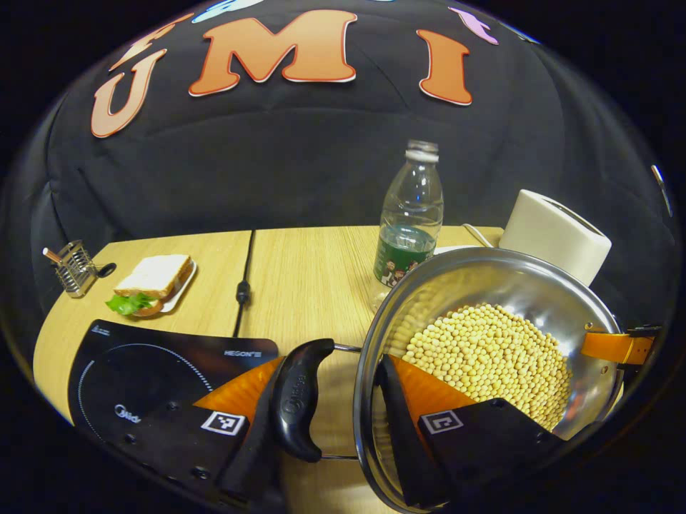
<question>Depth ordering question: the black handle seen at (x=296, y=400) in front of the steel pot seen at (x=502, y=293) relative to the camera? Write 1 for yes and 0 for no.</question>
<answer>1</answer>
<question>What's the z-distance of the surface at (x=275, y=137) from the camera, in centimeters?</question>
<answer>37.0 centimeters from the camera.</answer>
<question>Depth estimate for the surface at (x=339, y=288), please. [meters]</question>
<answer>About 0.332 meters.</answer>
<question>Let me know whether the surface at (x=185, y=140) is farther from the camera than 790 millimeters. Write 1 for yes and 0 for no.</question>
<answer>0</answer>
